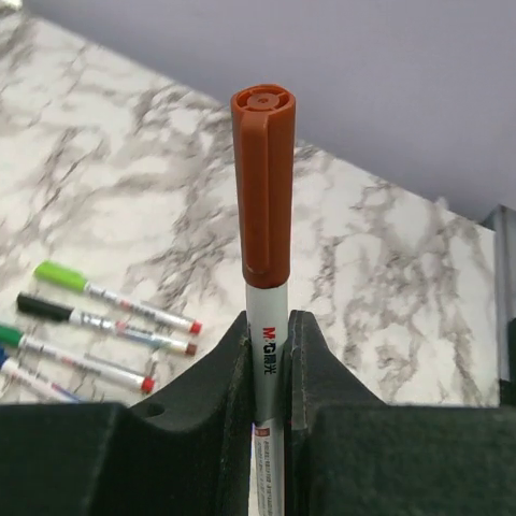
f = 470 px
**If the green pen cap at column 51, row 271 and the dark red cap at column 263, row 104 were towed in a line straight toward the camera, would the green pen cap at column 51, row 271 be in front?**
No

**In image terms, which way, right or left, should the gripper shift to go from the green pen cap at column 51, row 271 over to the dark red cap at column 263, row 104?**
Right

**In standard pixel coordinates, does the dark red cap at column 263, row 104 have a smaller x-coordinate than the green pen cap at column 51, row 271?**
No

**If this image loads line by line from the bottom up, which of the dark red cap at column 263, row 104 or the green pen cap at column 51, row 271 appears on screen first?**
The green pen cap

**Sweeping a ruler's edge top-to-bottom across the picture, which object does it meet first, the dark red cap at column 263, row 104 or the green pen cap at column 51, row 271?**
The dark red cap

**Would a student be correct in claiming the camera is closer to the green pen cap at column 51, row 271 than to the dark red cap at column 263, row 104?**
No

